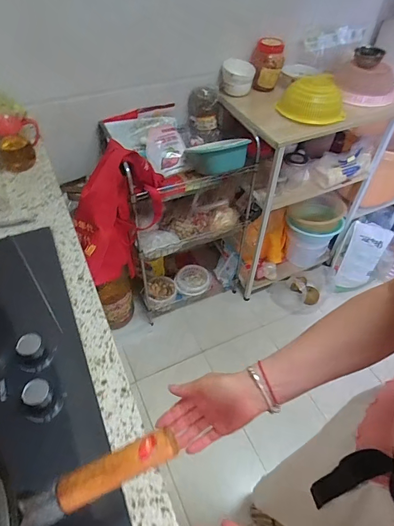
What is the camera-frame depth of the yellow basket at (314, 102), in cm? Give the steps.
Edge pixels: (275, 105), (343, 105)
True size across the view ≈ 22.7 cm
Size in the image = 343 − 275 = 68 px
Focal length ≈ 350 px
Depth = focal length × true size / size in the image = 350 × 22.7 / 68 = 116.8 cm
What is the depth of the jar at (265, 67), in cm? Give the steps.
Edge pixels: (267, 37), (266, 91)
True size across the view ≈ 20.0 cm
Size in the image = √((267 − 266)² + (91 − 37)²) = 54 px
Depth = focal length × true size / size in the image = 350 × 20.0 / 54 = 129.6 cm
